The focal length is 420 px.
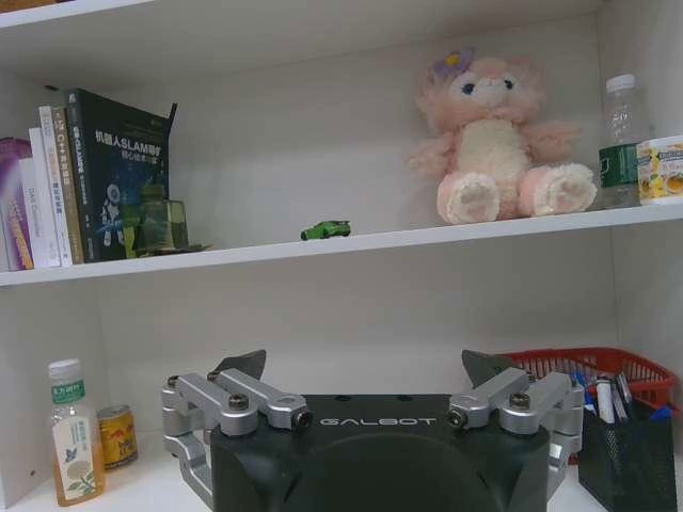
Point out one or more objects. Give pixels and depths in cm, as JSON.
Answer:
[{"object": "shelf", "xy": [321, 249], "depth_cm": 52.1}, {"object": "pink plush", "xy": [498, 153], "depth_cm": 58.0}, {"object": "green toy car", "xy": [326, 228], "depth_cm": 56.1}]

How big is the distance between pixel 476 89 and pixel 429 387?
19.69 inches

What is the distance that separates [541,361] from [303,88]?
0.633 metres

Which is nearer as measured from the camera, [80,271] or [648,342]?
[80,271]

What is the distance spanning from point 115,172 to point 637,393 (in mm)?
825

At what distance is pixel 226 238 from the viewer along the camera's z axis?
2.578 feet

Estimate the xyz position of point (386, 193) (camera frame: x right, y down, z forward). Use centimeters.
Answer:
(7.8, -12.0, 74.1)

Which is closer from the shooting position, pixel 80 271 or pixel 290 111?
pixel 80 271

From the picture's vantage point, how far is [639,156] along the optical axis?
0.521m

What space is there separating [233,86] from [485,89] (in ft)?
1.453

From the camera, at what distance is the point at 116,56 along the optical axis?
0.660 m

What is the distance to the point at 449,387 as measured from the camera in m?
0.749

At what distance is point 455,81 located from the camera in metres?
0.620

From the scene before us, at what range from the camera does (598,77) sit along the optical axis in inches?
26.84

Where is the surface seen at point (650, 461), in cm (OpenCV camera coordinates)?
(34.2, 22.2, 46.3)

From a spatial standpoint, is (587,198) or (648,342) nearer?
(587,198)

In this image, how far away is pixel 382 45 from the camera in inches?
28.07

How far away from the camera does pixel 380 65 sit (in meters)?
0.727
